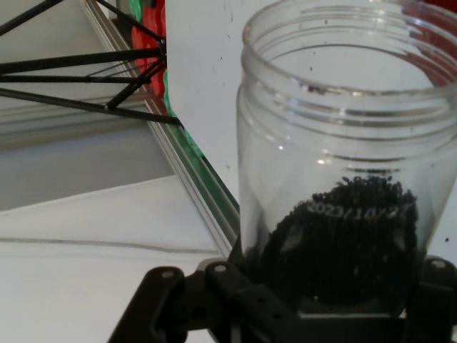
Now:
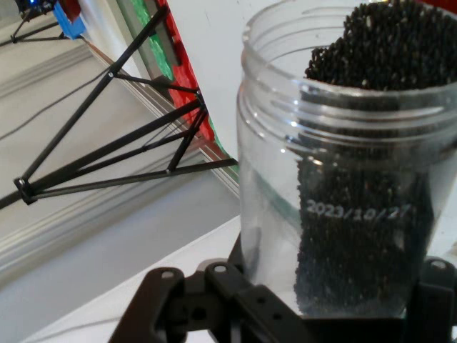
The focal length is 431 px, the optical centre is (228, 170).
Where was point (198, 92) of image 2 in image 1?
[163, 41]
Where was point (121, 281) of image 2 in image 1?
[19, 203]
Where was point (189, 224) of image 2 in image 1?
[110, 170]
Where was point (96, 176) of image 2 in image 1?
[26, 90]
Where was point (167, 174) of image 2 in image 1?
[105, 110]
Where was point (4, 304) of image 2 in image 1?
out of view
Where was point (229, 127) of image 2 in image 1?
[183, 84]
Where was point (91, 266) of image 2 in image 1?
out of view
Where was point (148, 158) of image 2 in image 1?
[88, 91]
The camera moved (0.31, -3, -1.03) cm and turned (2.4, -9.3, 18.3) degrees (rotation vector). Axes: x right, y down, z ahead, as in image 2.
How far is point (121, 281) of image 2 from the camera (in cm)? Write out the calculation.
In image 1: (19, 203)
Lens distortion: small
Without the rotation = (19, 203) rotated by (-2.4, 9.3, -18.3) degrees = (120, 269)
Shift in y = 269 - 281 = -12 px
Pixels from centre = 269 - 170 = 99 px
Depth = (focal length × move down - pixels from centre × move ahead) / shift = (431 × (-3) - 99 × (-1.03)) / (-12) = (-1293 - (-101.97)) / (-12) = -1191.03 / (-12) = 99.3 cm
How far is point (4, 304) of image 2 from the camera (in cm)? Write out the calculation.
In image 1: out of view, so can't triangulate
Depth ≈ 104.5 cm
